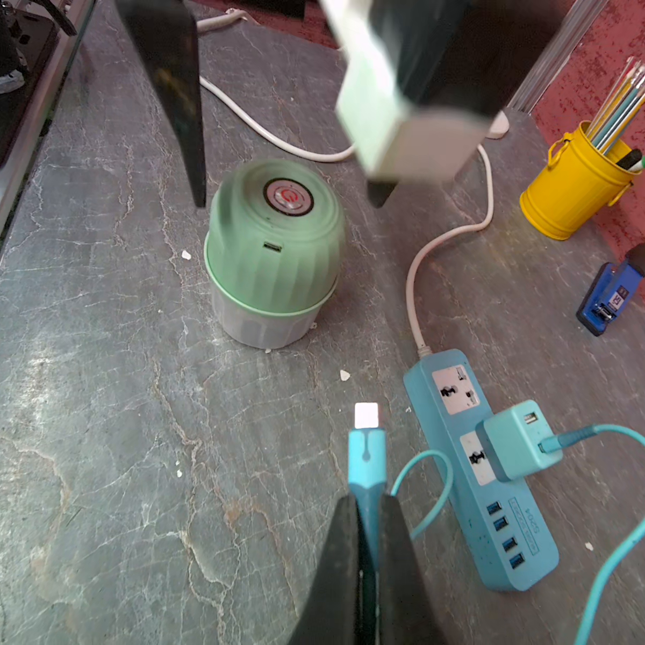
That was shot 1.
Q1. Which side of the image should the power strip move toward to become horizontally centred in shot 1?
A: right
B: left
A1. B

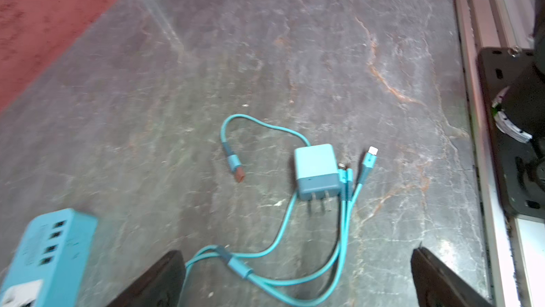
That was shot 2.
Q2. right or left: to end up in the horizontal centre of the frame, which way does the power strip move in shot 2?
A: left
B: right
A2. B

